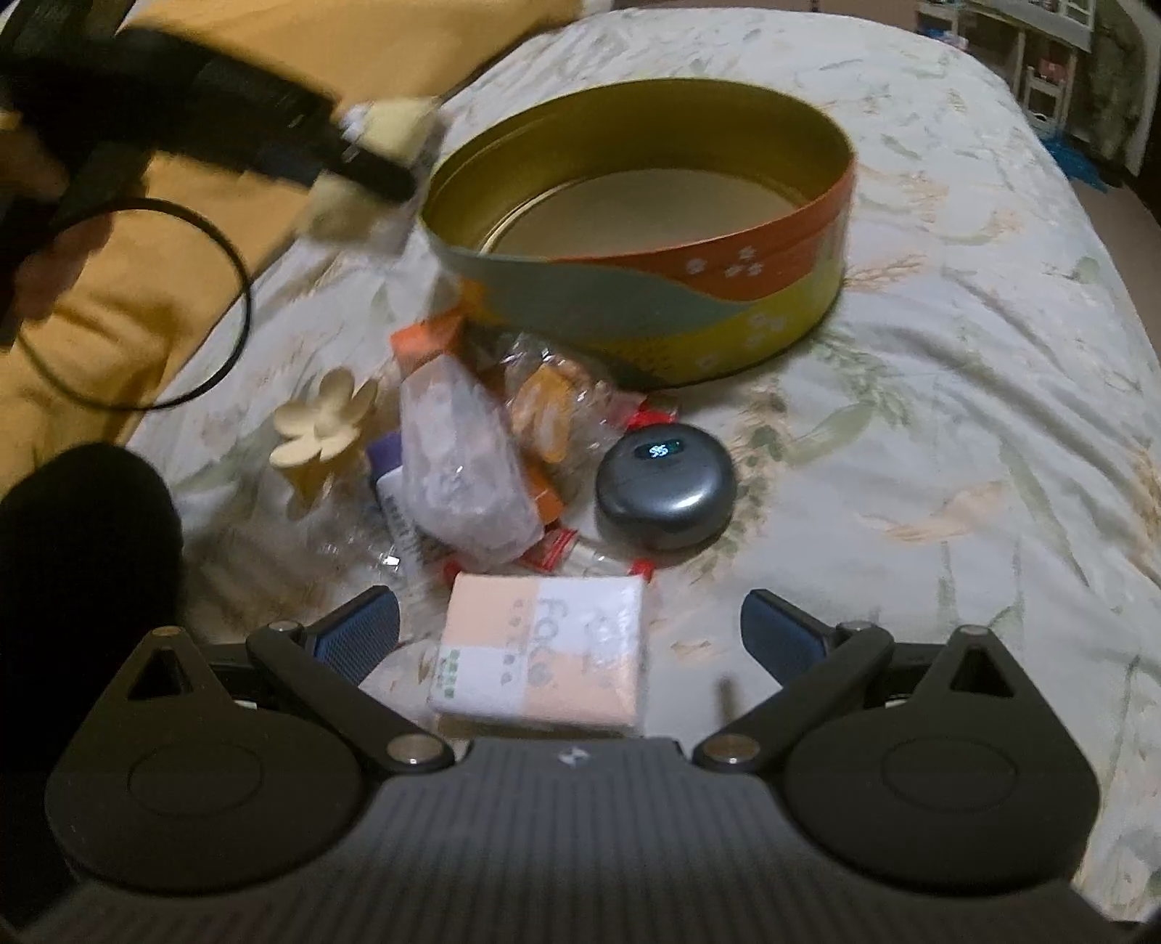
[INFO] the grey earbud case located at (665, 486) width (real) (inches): 2.3
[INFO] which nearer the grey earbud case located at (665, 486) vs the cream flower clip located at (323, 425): grey earbud case
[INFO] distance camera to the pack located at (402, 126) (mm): 185
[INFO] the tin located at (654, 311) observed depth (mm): 230
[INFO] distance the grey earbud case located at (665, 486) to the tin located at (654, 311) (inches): 3.1
